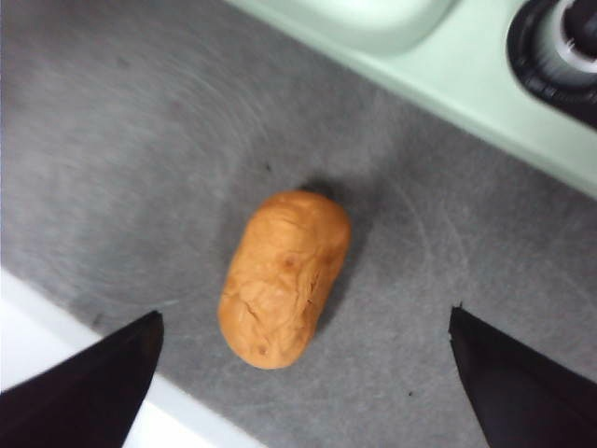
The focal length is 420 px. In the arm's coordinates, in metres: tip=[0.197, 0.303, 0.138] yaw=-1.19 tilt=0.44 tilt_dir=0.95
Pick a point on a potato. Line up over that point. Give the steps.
Potato: pixel (289, 257)
Going straight down, the gripper lands at: (357, 275)
Gap right in the picture ~ -0.025 m
Gap up in the picture ~ 0.014 m
Picture right, in the arm's axes = (cos(yaw), sin(yaw)) = (cos(-1.19), sin(-1.19)) = (0.372, -0.928)
Picture up, in the arm's axes = (-sin(yaw), cos(yaw)) = (0.928, 0.372)
Move = gap right * picture right + gap up * picture up = -0.025 * (0.372, -0.928) + 0.014 * (0.928, 0.372) = (0.004, 0.028) m
New position = tip + move = (0.197, 0.303) + (0.004, 0.028) = (0.201, 0.331) m
Length of the move = sqrt(0.004**2 + 0.028**2) = 0.028 m
Lined up before the move (within 0.02 m)? 0.028 >= 0.02, so no
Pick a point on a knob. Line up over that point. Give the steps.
Knob: pixel (566, 32)
Going straight down, the gripper lands at: (357, 275)
Gap right in the picture ~ 0.079 m
Gap up in the picture ~ 0.095 m
Picture right, in the arm's axes = (cos(yaw), sin(yaw)) = (cos(-1.19), sin(-1.19)) = (0.372, -0.928)
Picture up, in the arm's axes = (-sin(yaw), cos(yaw)) = (0.928, 0.372)
Move = gap right * picture right + gap up * picture up = 0.079 * (0.372, -0.928) + 0.095 * (0.928, 0.372) = (0.118, -0.038) m
New position = tip + move = (0.197, 0.303) + (0.118, -0.038) = (0.315, 0.265) m
Length of the move = sqrt(0.118**2 + (-0.038)**2) = 0.124 m
Lined up before the move (within 0.02 m)? 0.124 >= 0.02, so no
